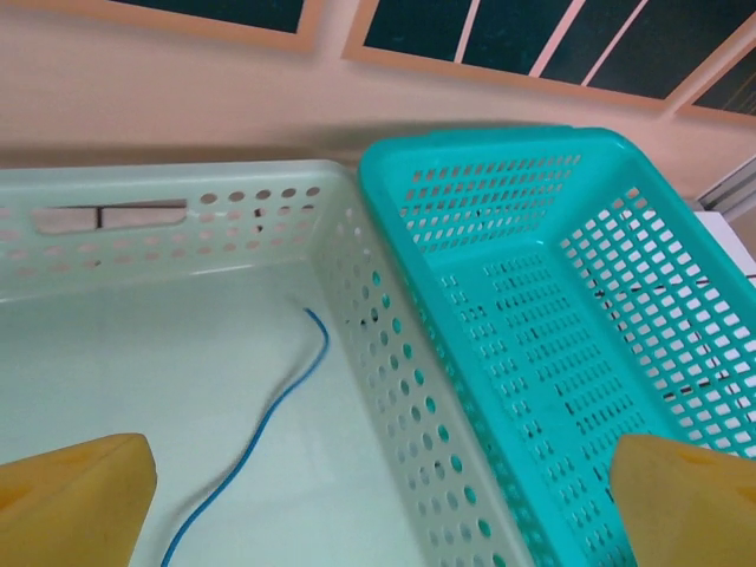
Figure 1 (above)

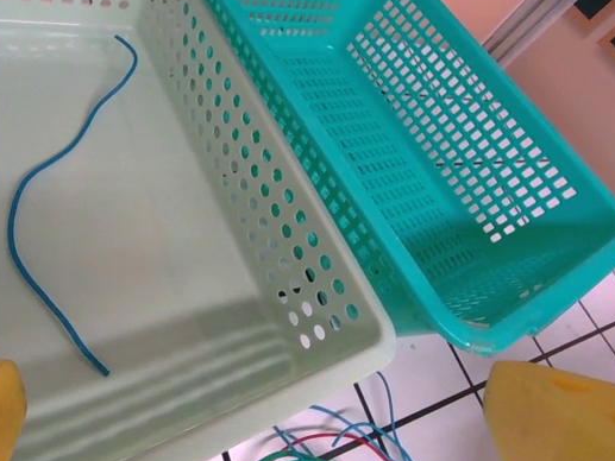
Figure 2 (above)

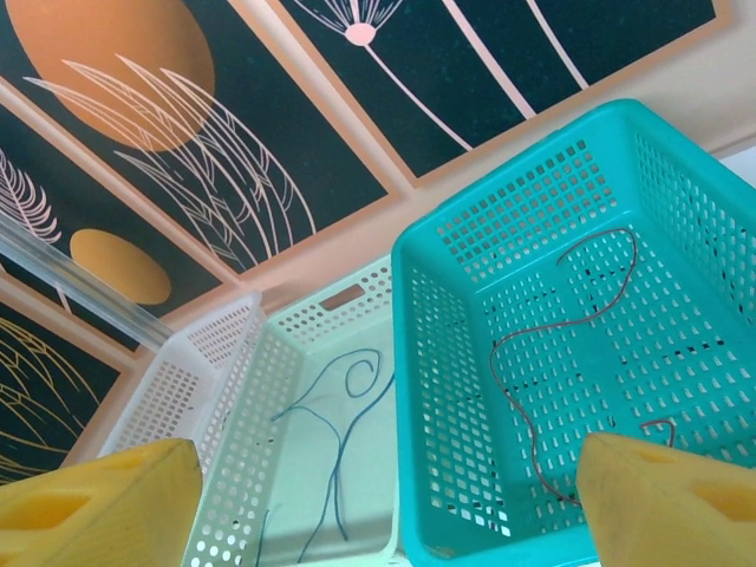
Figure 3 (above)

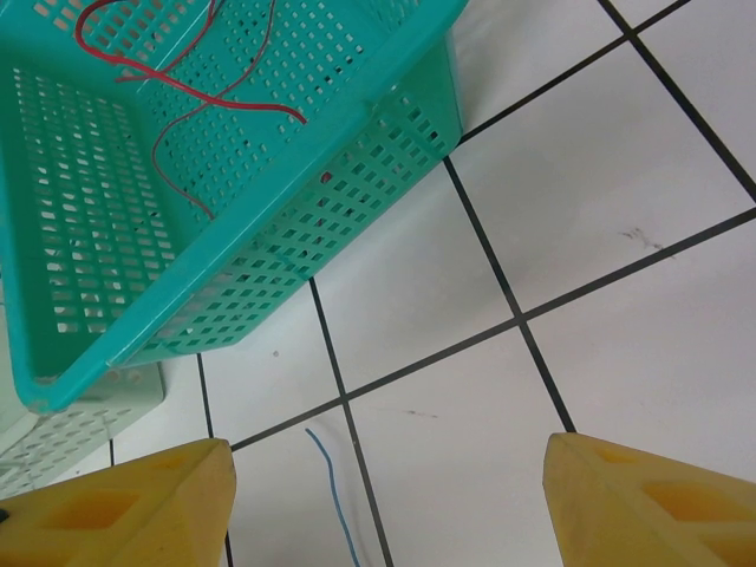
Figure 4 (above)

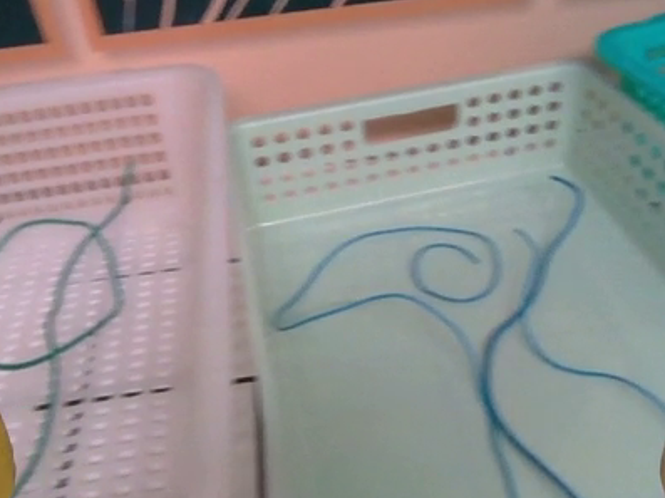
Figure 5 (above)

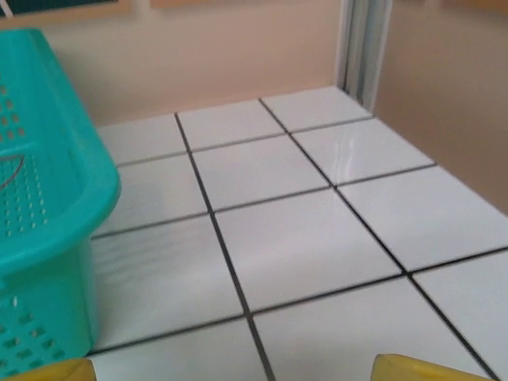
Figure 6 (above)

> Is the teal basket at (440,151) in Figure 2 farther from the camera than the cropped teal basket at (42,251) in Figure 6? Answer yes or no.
Yes.
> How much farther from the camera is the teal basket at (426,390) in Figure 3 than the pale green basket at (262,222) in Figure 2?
2.8 inches.
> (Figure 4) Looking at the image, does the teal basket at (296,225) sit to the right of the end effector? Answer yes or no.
No.
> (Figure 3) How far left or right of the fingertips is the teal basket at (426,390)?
Right 1.4 inches.
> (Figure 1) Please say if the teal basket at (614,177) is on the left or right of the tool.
Right.
